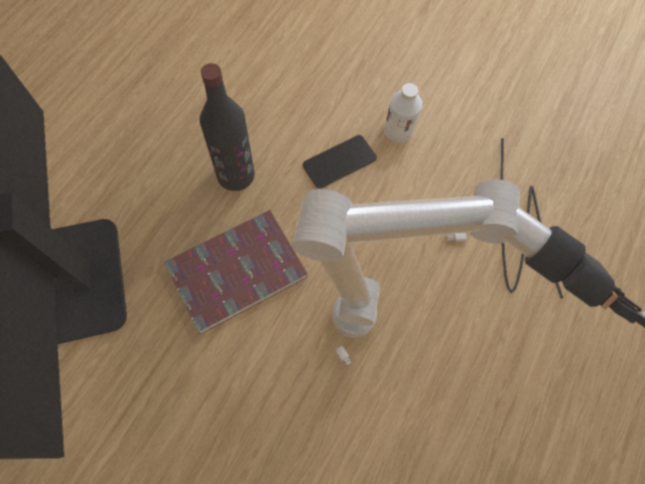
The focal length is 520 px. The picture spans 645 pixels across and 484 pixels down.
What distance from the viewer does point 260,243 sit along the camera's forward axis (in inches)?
37.83

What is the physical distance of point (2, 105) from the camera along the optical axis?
0.79 metres

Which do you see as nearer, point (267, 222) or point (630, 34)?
point (267, 222)

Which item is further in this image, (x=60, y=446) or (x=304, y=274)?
(x=304, y=274)

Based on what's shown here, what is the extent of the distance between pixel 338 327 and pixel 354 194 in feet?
0.91

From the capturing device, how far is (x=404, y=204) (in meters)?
0.62

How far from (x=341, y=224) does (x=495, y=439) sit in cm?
52.2

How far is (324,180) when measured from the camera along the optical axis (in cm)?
102.8

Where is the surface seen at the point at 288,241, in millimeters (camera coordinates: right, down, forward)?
(-63, -1, 964)

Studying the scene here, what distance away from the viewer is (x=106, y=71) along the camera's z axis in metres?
1.12

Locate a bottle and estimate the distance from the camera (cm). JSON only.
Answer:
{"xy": [403, 114], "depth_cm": 99.4}

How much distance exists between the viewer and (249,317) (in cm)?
92.7

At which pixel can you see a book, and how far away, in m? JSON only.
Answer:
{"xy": [235, 271], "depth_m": 0.938}

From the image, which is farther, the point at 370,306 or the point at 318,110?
the point at 318,110

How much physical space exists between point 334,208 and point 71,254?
0.52m

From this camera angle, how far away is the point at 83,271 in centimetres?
90.5

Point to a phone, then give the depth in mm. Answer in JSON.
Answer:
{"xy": [339, 161], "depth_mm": 1046}

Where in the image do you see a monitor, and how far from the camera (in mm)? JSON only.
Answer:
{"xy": [33, 282], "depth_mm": 764}

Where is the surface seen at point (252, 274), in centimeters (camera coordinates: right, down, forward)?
(-12.7, 5.9, 93.7)

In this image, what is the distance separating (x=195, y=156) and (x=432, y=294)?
54.2 cm

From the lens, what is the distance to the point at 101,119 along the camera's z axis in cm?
107.5
